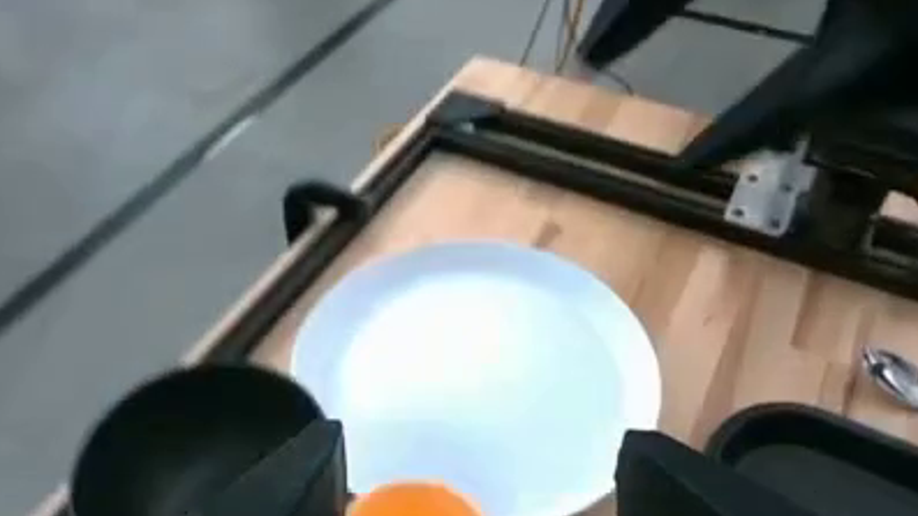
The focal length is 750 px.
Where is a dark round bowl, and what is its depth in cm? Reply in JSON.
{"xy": [193, 429], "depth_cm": 48.1}
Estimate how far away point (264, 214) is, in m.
1.97
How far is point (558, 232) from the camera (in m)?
0.66
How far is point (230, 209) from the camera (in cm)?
198.5
